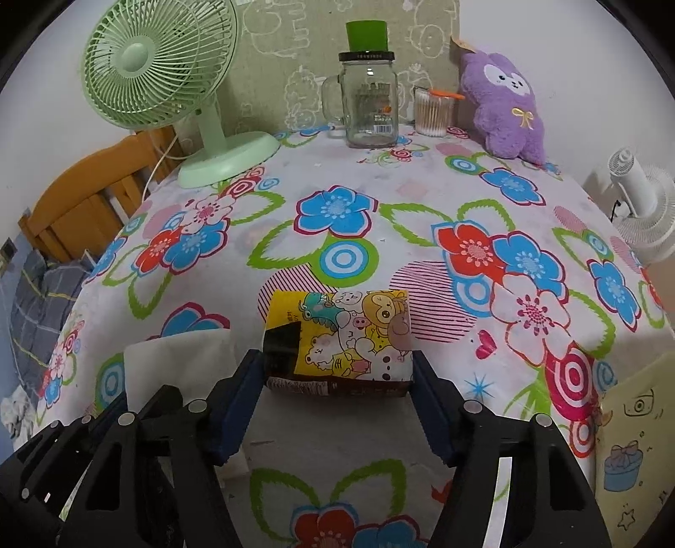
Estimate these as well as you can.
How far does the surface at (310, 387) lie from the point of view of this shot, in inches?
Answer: around 4.2 inches
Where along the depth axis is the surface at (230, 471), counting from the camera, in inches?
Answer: around 3.8 inches
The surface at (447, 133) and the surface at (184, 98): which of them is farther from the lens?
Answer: the surface at (447, 133)
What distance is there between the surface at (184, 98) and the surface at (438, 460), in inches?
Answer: around 14.7 inches
